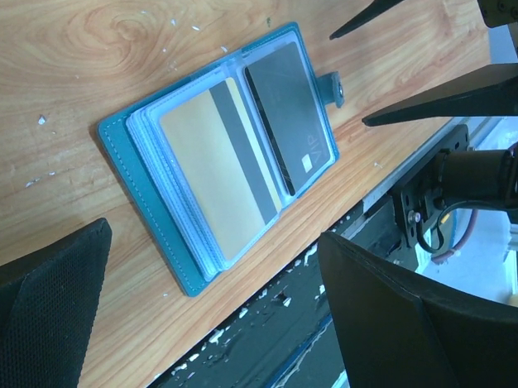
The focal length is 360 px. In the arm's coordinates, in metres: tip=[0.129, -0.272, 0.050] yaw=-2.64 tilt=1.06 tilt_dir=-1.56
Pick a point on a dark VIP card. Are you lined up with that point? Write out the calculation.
Dark VIP card: pixel (275, 75)
Spot straight below the gripper: (167, 230)
Gap right in the picture ≈ 0.069 m
Gap up in the picture ≈ 0.091 m
Picture right, in the arm's axes = (cos(yaw), sin(yaw)) = (cos(-2.64), sin(-2.64)) = (-0.877, -0.481)
Picture up, in the arm's axes = (-sin(yaw), cos(yaw)) = (0.481, -0.877)
Move = gap right × picture right + gap up × picture up = 0.069 × (-0.877, -0.481) + 0.091 × (0.481, -0.877) = (-0.017, -0.113) m
New position = tip + move = (0.129, -0.272) + (-0.017, -0.113) = (0.112, -0.385) m
Length of the move = √((-0.017)² + (-0.113)²) = 0.114 m
Lined up (within 0.02 m)? 0.114 ≥ 0.02, so no
